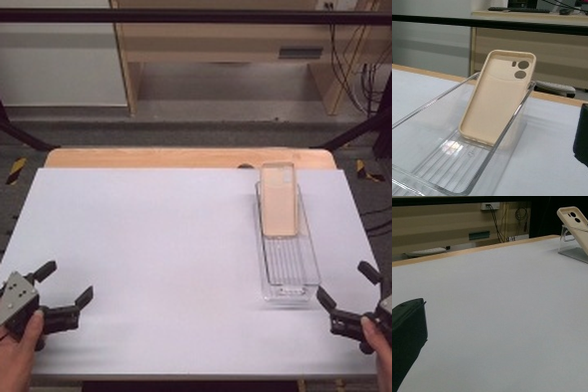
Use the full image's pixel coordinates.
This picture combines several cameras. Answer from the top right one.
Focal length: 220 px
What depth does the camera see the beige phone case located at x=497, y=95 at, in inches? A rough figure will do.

13 in.

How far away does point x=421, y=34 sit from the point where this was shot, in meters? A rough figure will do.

Its depth is about 1.69 m.

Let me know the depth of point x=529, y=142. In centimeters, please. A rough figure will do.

32 cm or so.

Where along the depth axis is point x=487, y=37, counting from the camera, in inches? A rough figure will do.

Somewhere near 61 in.

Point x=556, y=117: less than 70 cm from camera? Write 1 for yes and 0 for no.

1

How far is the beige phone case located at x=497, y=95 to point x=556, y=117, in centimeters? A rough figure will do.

About 13 cm.

